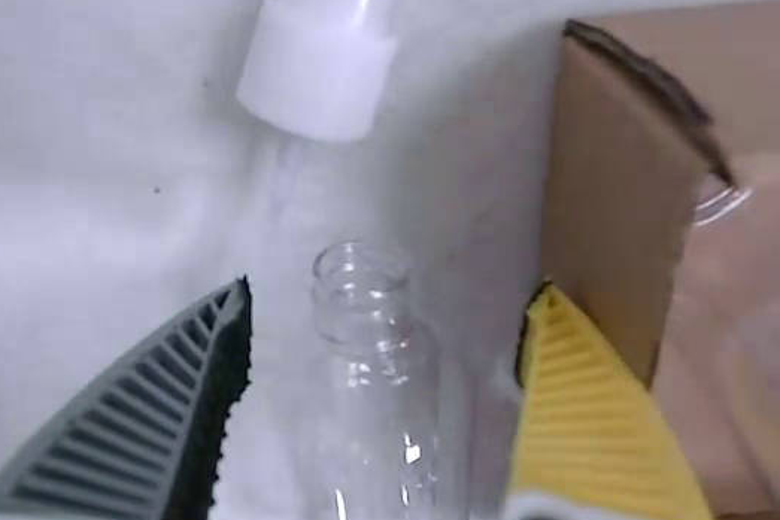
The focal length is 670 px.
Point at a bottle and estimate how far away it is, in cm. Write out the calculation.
Position in the image: (378, 428)
Endpoints: (319, 397), (437, 397)
Size in the image = 437 - 319 = 118 px
Physical size ≈ 2.9 cm
Depth = focal length × physical size / size in the image = 670 × 2.9 / 118 = 16.5 cm
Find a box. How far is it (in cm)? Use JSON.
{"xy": [665, 93], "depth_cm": 8.7}
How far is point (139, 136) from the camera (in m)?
0.13
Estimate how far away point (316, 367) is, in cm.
15.9
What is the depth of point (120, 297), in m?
0.15
